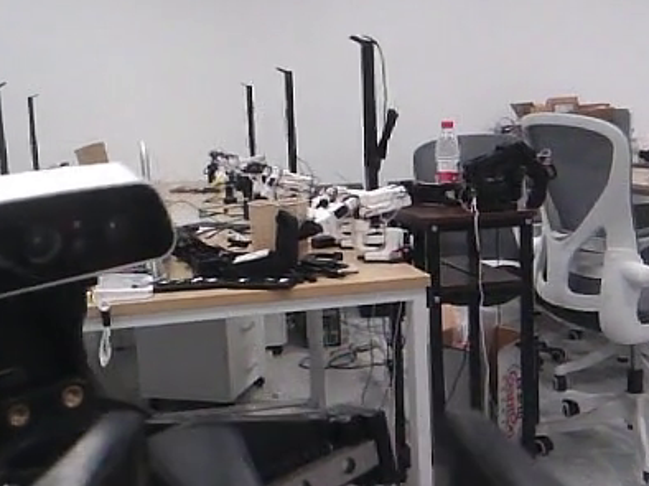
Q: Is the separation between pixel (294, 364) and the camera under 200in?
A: yes
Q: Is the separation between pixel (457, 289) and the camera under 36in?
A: no
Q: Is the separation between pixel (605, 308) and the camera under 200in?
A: yes
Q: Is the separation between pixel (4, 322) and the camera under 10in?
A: yes
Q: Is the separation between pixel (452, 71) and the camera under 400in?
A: yes
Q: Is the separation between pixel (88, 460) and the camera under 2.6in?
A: no
